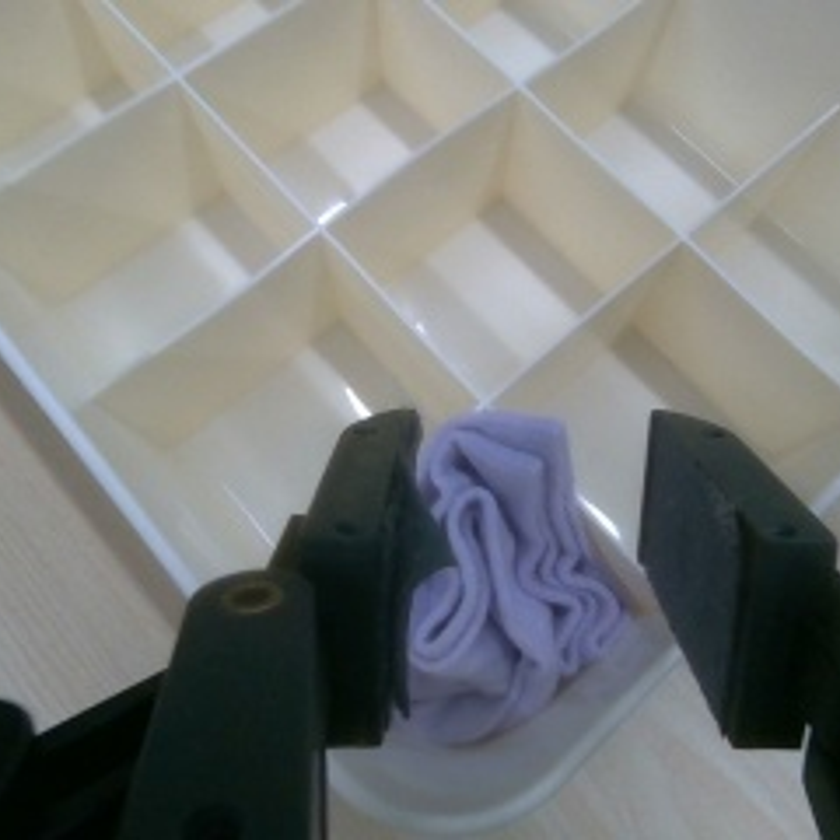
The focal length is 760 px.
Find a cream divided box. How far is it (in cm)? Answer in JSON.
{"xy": [418, 204], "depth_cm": 20.1}
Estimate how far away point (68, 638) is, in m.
0.197
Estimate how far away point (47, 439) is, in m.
0.212
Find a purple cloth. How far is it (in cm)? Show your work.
Location: (516, 614)
Endpoints: (514, 721), (524, 417)
Size in the image = √((524 − 514)² + (721 − 417)²) = 304 px
Physical size ≈ 6.1 cm
Depth = focal length × physical size / size in the image = 760 × 6.1 / 304 = 15.2 cm
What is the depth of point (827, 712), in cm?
6.7
